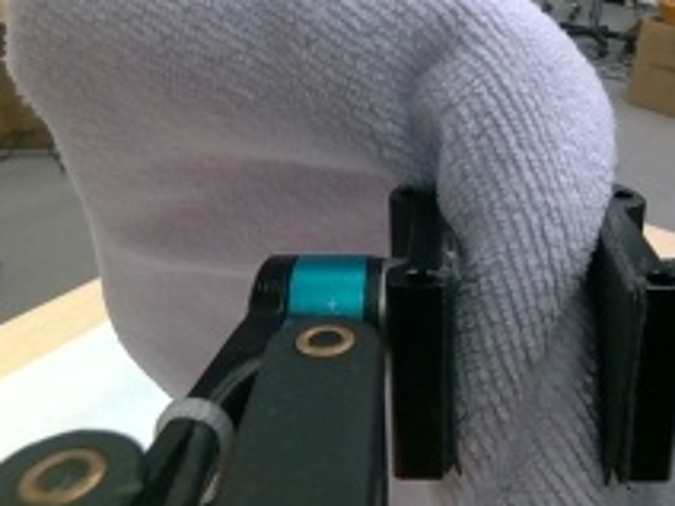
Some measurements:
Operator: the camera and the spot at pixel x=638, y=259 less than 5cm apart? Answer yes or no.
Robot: no
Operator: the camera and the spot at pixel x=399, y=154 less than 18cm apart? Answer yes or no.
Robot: yes
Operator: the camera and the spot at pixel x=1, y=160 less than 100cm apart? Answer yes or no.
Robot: no
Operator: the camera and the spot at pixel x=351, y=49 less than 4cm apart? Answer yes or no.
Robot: no
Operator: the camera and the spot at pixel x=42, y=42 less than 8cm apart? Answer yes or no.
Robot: no
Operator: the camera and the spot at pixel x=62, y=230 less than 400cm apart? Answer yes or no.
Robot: yes
